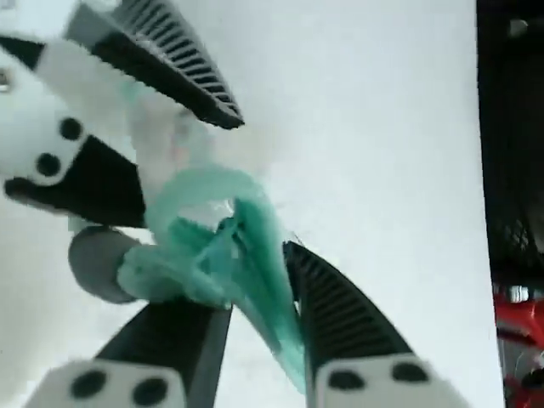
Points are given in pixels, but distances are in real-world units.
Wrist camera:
* **pixel x=394, y=52 ↔ pixel x=359, y=95 distance:** 65 mm
* **greater camera distance (pixel x=395, y=138, pixel x=169, y=379):** pixel x=395, y=138
* **pixel x=258, y=170 to pixel x=335, y=58 dist:** 131 mm
* **camera range to pixel x=258, y=170:** 322 mm
* **nearer to lens (pixel x=394, y=52 / pixel x=178, y=332):** pixel x=178, y=332
* **pixel x=359, y=95 observed depth:** 369 mm
* **est. distance pixel x=178, y=332 to pixel x=395, y=138:** 346 mm
* **sensor-to-pixel x=335, y=58 distance:** 354 mm
